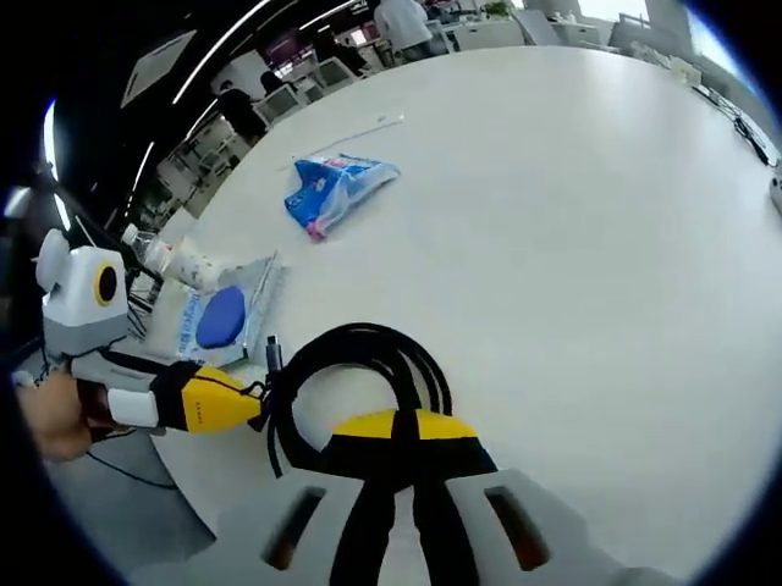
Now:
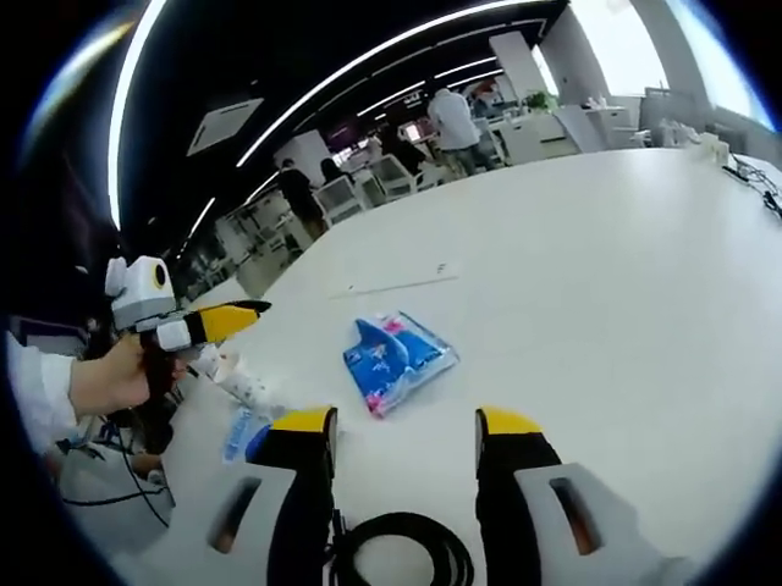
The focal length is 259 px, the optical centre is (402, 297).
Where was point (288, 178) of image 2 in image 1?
[228, 99]
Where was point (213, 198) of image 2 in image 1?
[152, 142]
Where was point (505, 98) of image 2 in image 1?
[463, 7]
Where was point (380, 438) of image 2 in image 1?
[322, 258]
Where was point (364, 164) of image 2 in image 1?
[307, 73]
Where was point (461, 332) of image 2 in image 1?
[402, 154]
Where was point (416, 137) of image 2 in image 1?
[361, 41]
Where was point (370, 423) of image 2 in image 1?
[311, 248]
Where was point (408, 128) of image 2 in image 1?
[354, 34]
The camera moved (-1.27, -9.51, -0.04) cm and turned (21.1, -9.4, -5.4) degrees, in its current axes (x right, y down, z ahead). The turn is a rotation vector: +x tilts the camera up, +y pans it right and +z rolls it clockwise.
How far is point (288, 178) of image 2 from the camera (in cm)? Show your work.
Match in image 1: (228, 99)
Lens distortion: too large to triangulate
Depth by eye: about 304.0 cm
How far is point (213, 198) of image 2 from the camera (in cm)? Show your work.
Match in image 1: (152, 142)
Lens distortion: too large to triangulate
Depth by eye: about 410.9 cm
